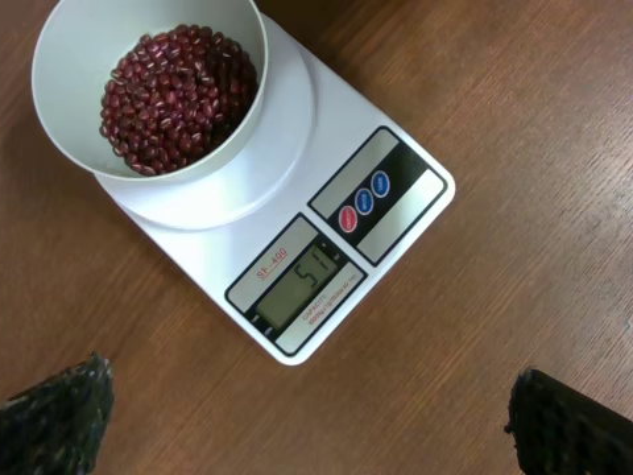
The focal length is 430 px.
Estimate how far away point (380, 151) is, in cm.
25.9
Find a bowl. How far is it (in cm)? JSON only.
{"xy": [94, 28], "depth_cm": 22.1}
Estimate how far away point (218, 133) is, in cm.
23.4
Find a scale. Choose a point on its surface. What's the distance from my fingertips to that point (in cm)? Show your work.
Where the fingertips would meet: pixel (314, 390), depth ≈ 9.5 cm
Scale: pixel (286, 231), depth ≈ 25.5 cm
Ahead = object depth - fingertip depth = 25.5 - 9.5 = 16.0 cm
Right of the fingertips ≈ -1.8 cm
Down from the fingertips ≈ -3.8 cm
Straight-line distance = √(ahead² + right² + down²) = √(16.0² + (-1.8)² + (-3.8)²) = 16.5 cm
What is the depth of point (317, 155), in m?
0.259
